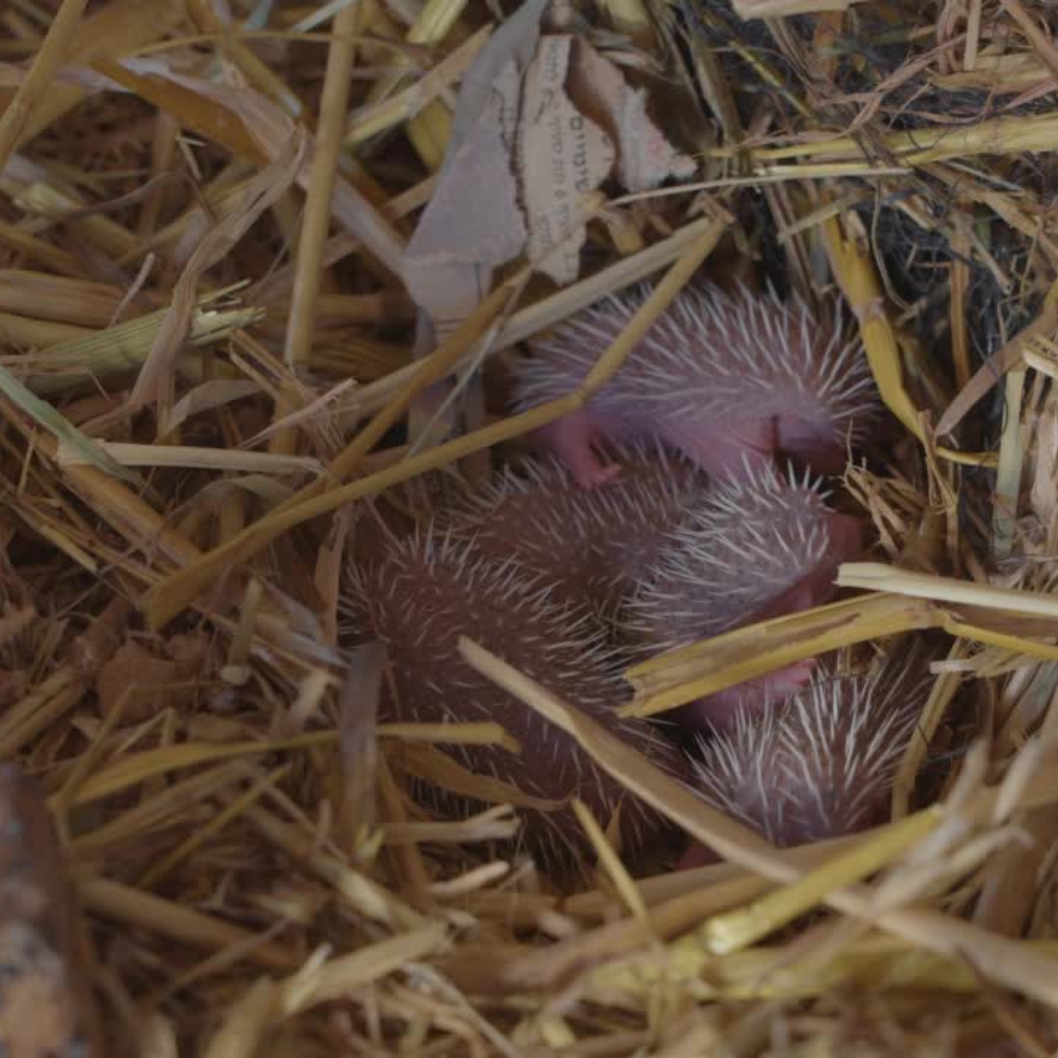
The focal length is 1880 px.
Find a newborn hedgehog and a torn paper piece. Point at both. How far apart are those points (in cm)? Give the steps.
Newborn hedgehog: at (706, 382), depth ≈ 35.7 cm
Torn paper piece: at (557, 162), depth ≈ 36.1 cm
Gap in the image plane ≈ 5.1 cm
Depth gap = 36.1 - 35.7 = 0.4 cm
Distance = √(gap in the image plane² + depth gap²) = √(5.1² + 0.4²) = 5.1 cm
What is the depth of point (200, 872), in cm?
27.0
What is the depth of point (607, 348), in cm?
36.1
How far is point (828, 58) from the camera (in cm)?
33.5
